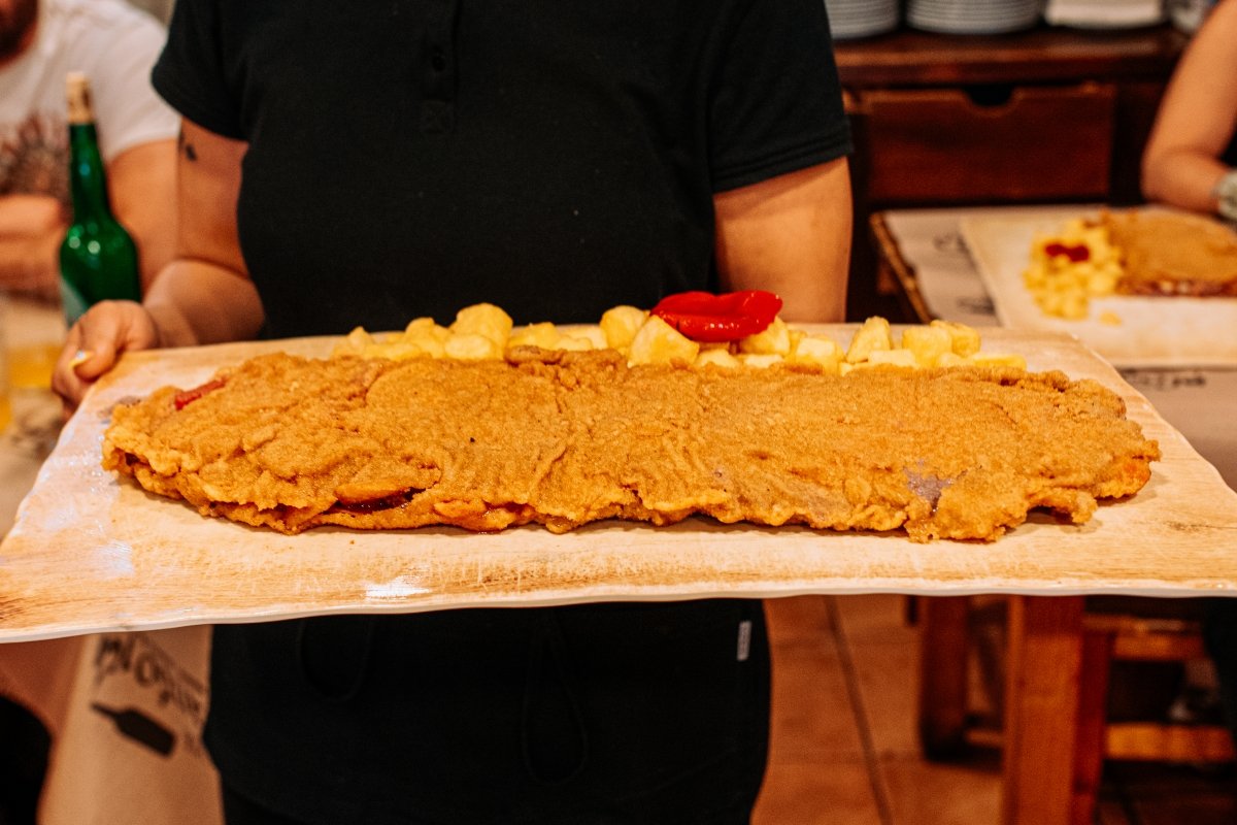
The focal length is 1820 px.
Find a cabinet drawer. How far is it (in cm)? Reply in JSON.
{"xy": [988, 142], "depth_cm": 279.3}
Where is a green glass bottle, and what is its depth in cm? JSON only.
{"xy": [93, 221], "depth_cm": 213.3}
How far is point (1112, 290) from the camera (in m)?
2.240
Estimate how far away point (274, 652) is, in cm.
167.5
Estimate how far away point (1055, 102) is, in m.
2.796
